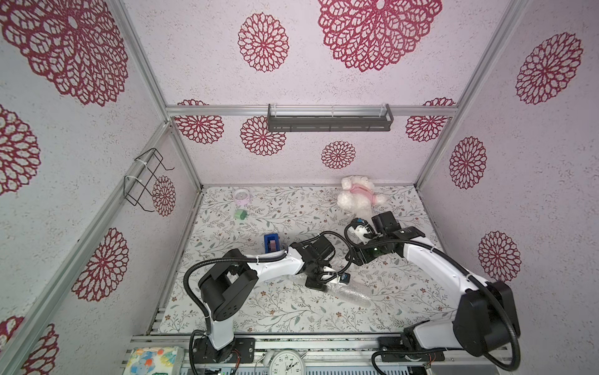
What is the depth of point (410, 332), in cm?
67.0
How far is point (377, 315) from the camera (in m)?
0.829
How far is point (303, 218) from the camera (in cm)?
110.4
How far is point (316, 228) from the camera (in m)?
1.069
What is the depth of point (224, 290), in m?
0.482
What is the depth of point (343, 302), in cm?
85.5
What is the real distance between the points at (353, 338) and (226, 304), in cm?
52.4
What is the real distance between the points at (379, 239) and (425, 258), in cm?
19.2
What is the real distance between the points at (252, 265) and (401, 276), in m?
0.674
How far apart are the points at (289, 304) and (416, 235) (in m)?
0.506
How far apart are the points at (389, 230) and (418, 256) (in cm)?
13.1
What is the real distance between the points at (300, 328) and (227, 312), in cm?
40.4
